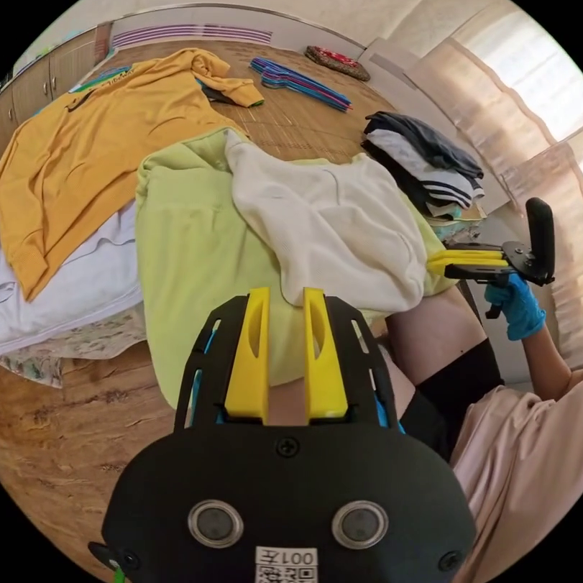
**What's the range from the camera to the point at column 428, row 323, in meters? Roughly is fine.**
~0.29 meters.

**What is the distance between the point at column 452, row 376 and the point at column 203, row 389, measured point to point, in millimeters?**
~344 millimeters.

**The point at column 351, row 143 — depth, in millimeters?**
~467 millimeters.

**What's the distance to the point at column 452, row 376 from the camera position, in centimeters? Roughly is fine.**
~24 centimeters.

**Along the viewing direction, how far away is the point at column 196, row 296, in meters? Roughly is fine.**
~0.18 meters.

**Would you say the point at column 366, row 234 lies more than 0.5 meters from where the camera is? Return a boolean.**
False

